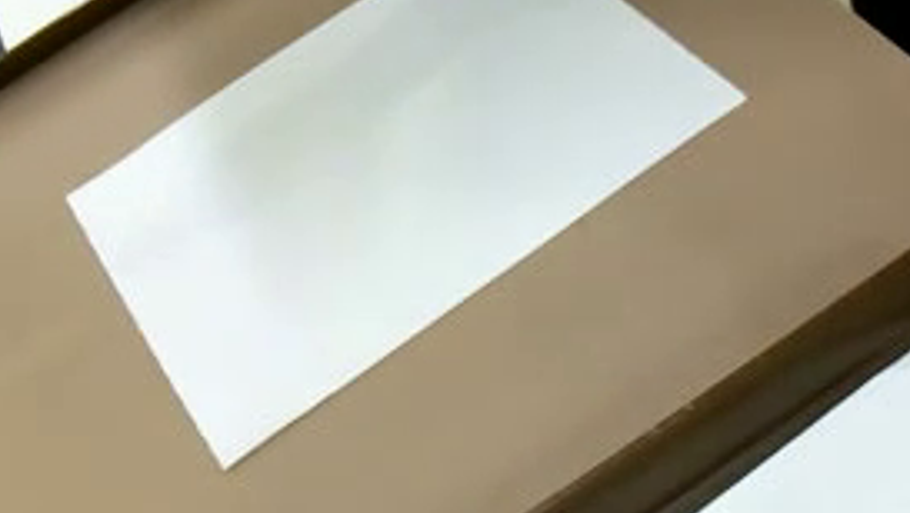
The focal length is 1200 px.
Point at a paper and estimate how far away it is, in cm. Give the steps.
Position in the image: (375, 174)
Edges: (144, 334), (623, 1)
Span in the image = √((623 − 144)² + (334 − 1)²) = 583 px
Physical span ≈ 29.4 cm
Distance = focal length × physical span ÷ span in the image = 1200 × 29.4 ÷ 583 = 60.5 cm
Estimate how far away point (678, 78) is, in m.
0.57
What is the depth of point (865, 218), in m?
0.51
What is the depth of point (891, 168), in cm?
52.4
